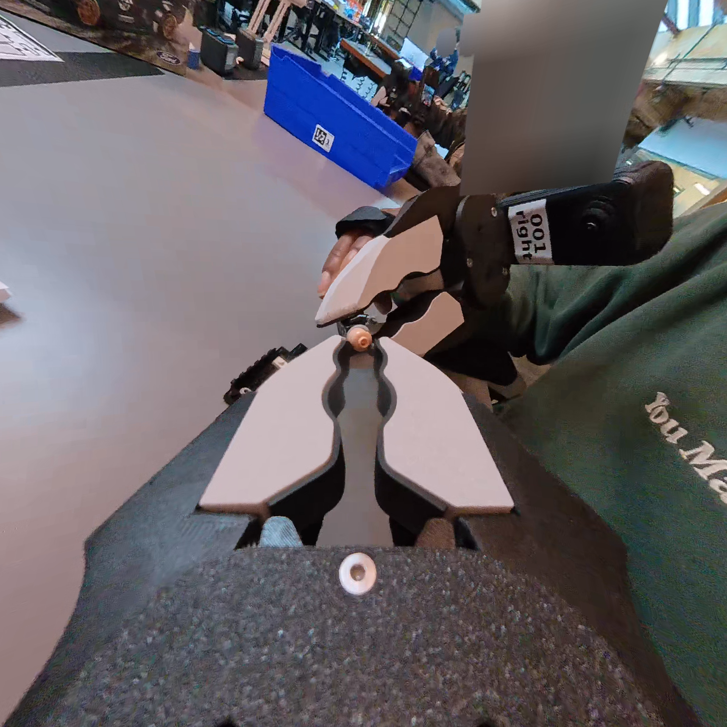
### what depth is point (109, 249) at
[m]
Roughly 0.230m.

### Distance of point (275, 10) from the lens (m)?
Roughly 3.567m.

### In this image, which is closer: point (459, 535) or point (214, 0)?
Point (459, 535).

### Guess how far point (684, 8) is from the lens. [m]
Roughly 4.157m.

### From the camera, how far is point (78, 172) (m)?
Roughly 0.261m.

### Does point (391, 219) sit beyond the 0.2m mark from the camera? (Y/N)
N.

